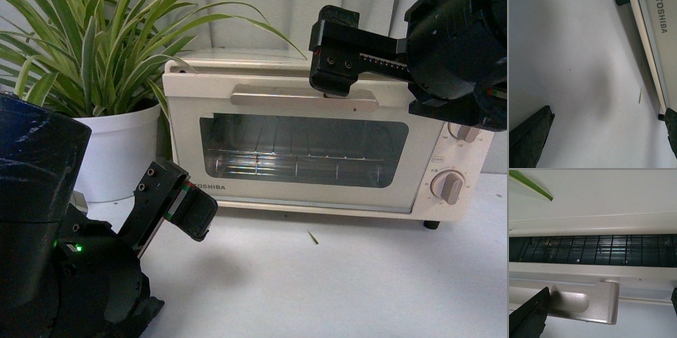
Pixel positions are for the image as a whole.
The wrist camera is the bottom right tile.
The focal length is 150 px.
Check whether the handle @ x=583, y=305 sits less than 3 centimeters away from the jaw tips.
Yep

